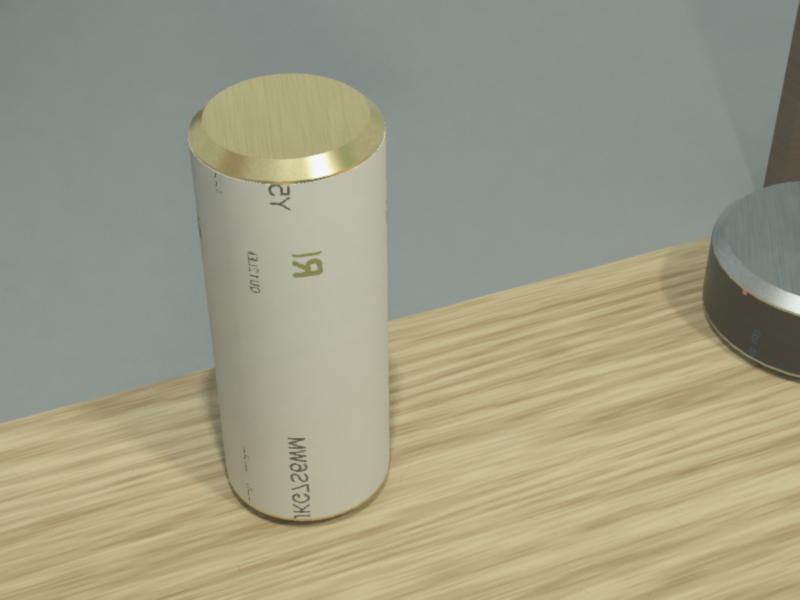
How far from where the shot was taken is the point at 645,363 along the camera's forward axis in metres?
0.486

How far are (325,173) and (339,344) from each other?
57 millimetres

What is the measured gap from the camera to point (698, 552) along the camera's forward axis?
416 millimetres

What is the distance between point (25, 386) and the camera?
58.93 inches

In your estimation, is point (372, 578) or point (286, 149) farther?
point (372, 578)

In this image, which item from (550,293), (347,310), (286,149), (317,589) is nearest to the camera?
(286,149)

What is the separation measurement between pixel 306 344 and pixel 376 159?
57 millimetres

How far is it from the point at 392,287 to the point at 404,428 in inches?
46.31

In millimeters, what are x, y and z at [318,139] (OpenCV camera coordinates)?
(-21, -42, 352)

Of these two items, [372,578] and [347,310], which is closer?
[347,310]

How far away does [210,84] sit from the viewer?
202.7 centimetres

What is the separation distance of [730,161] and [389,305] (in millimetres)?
562

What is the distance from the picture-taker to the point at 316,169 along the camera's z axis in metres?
0.346

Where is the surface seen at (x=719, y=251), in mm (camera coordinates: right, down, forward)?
(115, -17, 485)

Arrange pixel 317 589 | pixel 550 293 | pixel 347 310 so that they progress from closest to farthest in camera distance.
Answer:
1. pixel 347 310
2. pixel 317 589
3. pixel 550 293

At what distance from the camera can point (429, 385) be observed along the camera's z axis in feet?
1.566

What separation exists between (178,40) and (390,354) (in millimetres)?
1738

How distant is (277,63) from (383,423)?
1715 mm

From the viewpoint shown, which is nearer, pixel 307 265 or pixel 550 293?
pixel 307 265

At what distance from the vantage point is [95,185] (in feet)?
5.948

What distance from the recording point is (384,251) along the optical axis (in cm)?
38.3

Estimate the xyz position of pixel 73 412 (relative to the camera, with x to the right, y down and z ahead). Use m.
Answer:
(-0.113, 0.039, 0.467)

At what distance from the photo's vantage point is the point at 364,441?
1.352 ft
